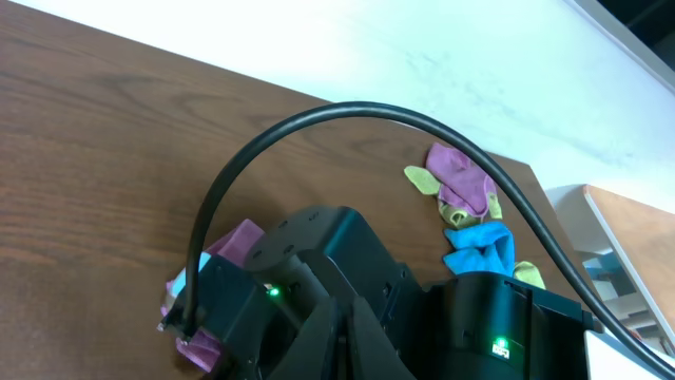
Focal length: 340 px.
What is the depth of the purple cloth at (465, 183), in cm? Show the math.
Real size ≈ 14.2 cm
Opposite edges: (426, 163), (487, 194)
Size in the image = √((487 - 426)² + (194 - 163)²) = 68 px
Distance from the camera = focal length · real size / size in the image = 340 · 14.2 / 68 = 71.0 cm
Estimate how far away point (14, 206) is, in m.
0.335
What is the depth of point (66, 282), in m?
0.325
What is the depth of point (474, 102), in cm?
79.1
